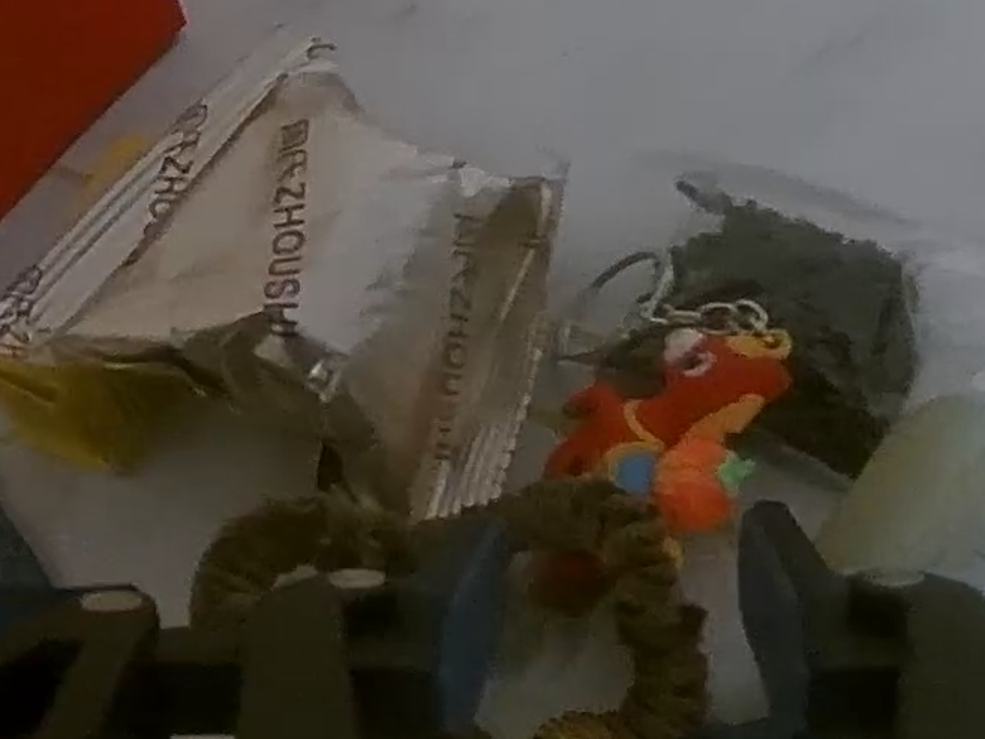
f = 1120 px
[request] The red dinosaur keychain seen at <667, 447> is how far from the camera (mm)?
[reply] 189 mm
